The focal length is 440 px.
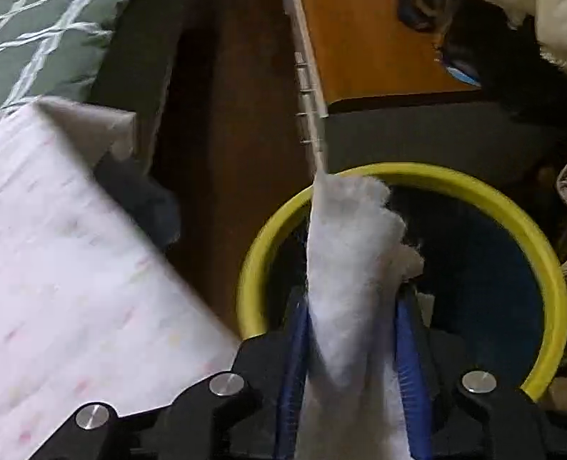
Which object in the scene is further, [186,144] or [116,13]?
[186,144]

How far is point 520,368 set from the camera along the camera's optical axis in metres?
0.28

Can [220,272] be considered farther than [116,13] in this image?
Yes

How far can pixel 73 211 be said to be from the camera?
0.29 meters

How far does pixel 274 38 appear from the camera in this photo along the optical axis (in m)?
1.86

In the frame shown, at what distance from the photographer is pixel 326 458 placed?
0.383 feet

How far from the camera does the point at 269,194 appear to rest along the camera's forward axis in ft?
4.36

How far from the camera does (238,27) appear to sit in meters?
1.96

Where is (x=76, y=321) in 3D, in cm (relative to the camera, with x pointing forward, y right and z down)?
(24.2, -12.6, 5.6)

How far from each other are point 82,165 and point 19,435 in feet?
0.68

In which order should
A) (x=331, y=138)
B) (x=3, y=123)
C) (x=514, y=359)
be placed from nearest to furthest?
(x=514, y=359), (x=3, y=123), (x=331, y=138)

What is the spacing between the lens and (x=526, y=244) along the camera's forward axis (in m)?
0.31

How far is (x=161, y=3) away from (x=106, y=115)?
106.4 centimetres

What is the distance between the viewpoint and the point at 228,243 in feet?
4.06

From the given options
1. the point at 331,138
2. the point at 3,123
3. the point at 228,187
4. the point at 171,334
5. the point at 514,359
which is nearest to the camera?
the point at 171,334

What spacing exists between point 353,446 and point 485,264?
289 millimetres

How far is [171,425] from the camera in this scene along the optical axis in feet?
0.23

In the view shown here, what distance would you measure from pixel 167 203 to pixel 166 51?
0.93 m

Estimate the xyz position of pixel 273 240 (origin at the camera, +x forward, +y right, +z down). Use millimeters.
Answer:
(326, -8, 8)

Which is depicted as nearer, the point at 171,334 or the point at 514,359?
the point at 171,334

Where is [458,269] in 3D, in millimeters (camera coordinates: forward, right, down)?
(388, 163, 39)

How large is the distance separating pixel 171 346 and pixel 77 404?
0.07 metres

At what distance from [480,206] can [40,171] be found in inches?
14.01
